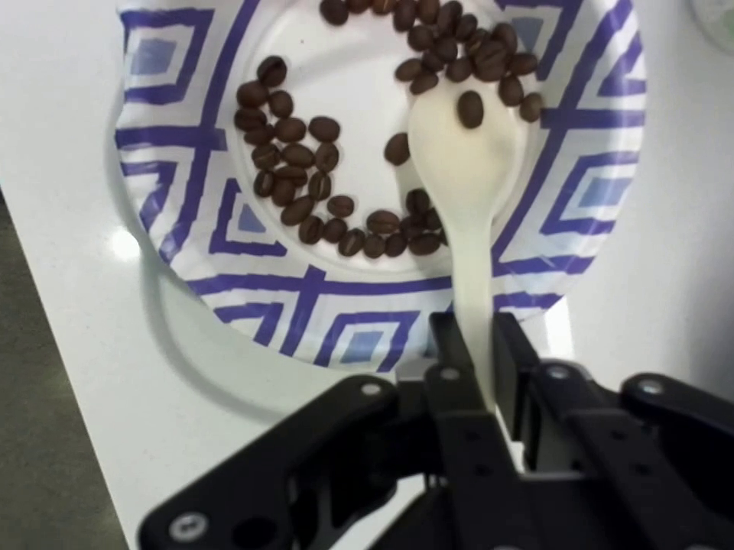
Tell me if the bowl at pixel (349, 92) is farther away than pixel (582, 499). -> yes
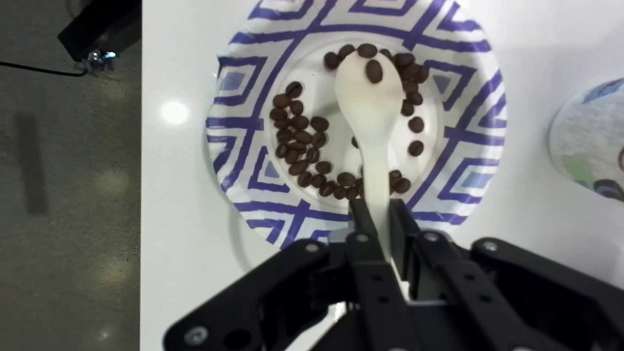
Tell me if pixel (104, 204) is farther away than the cream plastic spoon at pixel (373, 112). -> yes
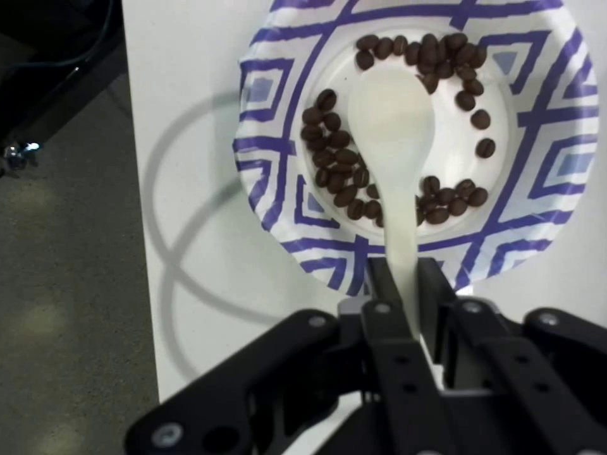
Tell me if pixel (0, 160) is farther away than the pale spoon at pixel (394, 113). -> yes
